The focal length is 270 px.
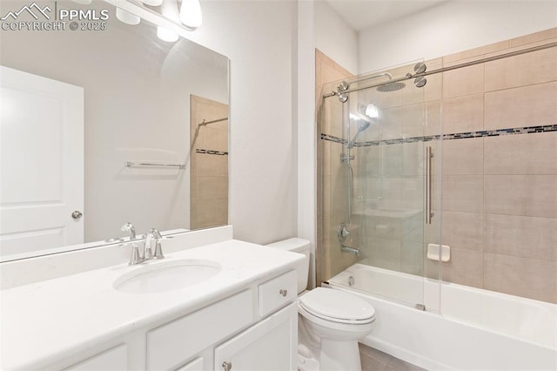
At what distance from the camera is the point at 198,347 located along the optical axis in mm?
824

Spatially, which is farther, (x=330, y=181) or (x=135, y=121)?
(x=330, y=181)

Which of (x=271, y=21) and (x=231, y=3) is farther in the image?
(x=271, y=21)

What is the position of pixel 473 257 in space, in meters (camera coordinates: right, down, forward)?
(1.53, 0.56, 2.14)

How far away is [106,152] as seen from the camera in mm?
1115

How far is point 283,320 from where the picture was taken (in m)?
1.16

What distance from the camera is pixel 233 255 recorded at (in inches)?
49.1

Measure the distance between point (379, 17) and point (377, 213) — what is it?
6.06ft

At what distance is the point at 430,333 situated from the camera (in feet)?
5.49

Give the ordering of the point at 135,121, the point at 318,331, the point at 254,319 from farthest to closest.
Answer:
1. the point at 318,331
2. the point at 135,121
3. the point at 254,319

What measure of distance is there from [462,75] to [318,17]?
1257mm

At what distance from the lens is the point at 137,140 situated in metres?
1.22

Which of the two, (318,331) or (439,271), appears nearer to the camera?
(318,331)

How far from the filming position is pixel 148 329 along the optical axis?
0.71 metres

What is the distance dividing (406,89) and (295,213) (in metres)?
1.23

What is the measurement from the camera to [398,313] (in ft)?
5.88

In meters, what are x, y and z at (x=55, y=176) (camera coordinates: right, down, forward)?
(-0.80, -0.03, 0.98)

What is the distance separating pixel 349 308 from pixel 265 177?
0.97 m

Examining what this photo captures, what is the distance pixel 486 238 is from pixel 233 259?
6.60 ft

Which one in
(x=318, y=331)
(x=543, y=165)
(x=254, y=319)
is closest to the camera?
(x=254, y=319)

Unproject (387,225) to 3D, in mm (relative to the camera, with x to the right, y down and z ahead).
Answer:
(837, 310, 2084)

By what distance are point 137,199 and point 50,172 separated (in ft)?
1.08

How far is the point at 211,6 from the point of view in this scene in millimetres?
1498
